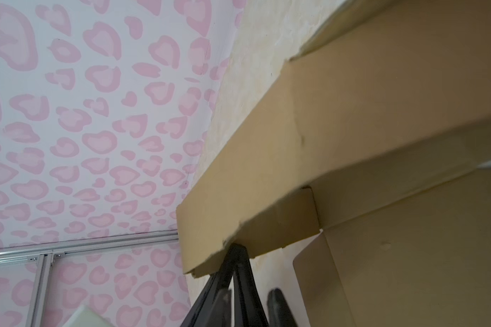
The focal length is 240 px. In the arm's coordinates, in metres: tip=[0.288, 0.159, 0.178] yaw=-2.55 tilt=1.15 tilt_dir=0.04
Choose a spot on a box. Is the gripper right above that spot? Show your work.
Box: pixel (486, 304)
Spot straight below the gripper: (445, 245)
Offset right in the image ~ 0.022 m
Offset up in the image ~ -0.030 m
Image right, in the arm's axes = (cos(yaw), sin(yaw)) = (cos(-2.55), sin(-2.55)) = (-0.830, -0.558)
Image up, in the arm's axes = (-sin(yaw), cos(yaw)) = (0.558, -0.830)
Move = offset right * image right + offset up * image up = 0.022 * (-0.830, -0.558) + (-0.030) * (0.558, -0.830) = (-0.035, 0.013) m
Target = tip + move = (0.288, 0.159) + (-0.035, 0.013) = (0.253, 0.172) m
Length of the move = sqrt((-0.035)**2 + 0.013**2) = 0.037 m
Lined up (within 0.02 m)? 0.037 >= 0.02, so no
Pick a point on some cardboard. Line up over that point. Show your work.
Cardboard: pixel (446, 76)
Spot straight below the gripper: (445, 245)
Offset right in the image ~ 0.054 m
Offset up in the image ~ 0.073 m
Image right, in the arm's axes = (cos(yaw), sin(yaw)) = (cos(-2.55), sin(-2.55)) = (-0.830, -0.558)
Image up, in the arm's axes = (-sin(yaw), cos(yaw)) = (0.558, -0.830)
Move = offset right * image right + offset up * image up = 0.054 * (-0.830, -0.558) + 0.073 * (0.558, -0.830) = (-0.004, -0.091) m
Target = tip + move = (0.288, 0.159) + (-0.004, -0.091) = (0.284, 0.068) m
Length of the move = sqrt((-0.004)**2 + (-0.091)**2) = 0.091 m
Lined up before moving (within 0.02 m)? 0.091 >= 0.02, so no
